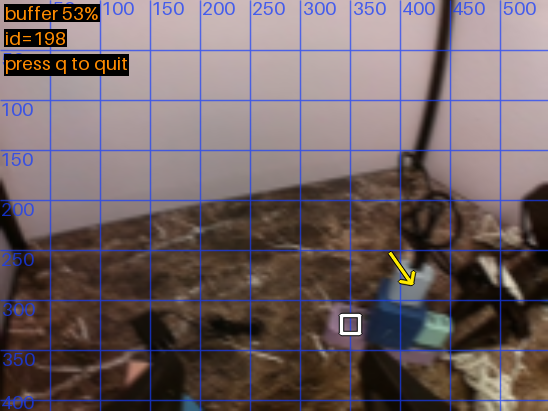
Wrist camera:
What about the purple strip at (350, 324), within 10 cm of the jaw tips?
No.
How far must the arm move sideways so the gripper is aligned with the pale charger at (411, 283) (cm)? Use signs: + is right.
+14.6
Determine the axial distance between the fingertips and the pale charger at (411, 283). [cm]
15.5
